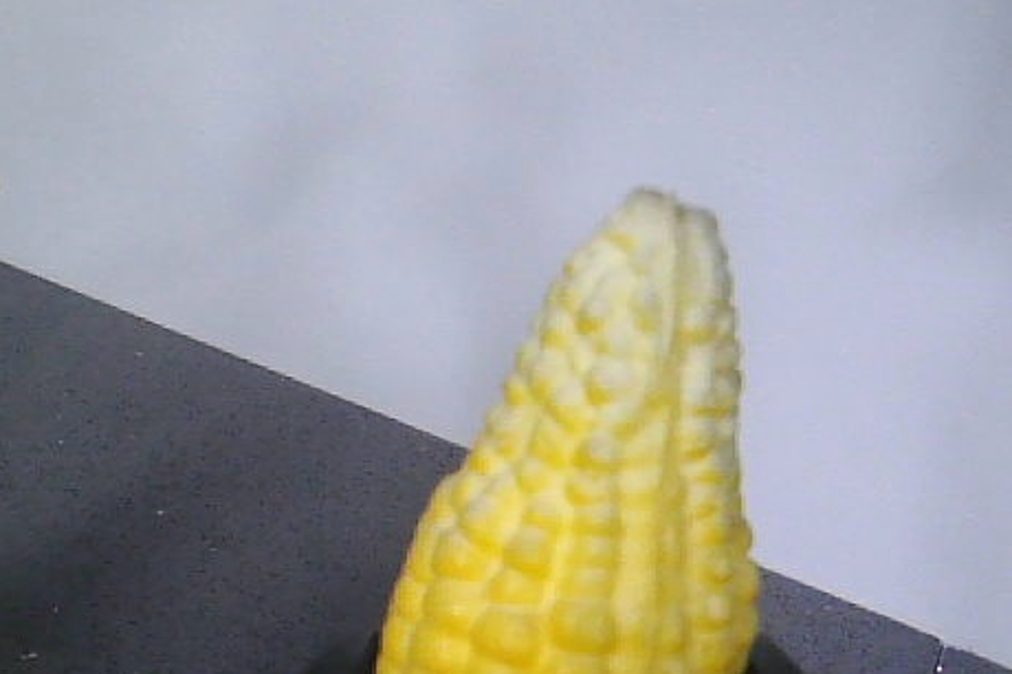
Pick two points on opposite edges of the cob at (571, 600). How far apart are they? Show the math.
Actual size ≈ 3.4 cm
Edges: (397, 589), (755, 612)
Size in pixels = √((755 - 397)² + (612 - 589)²) = 359 px
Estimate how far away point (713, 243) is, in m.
0.10
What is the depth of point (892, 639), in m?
0.65
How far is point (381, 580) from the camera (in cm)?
64.6
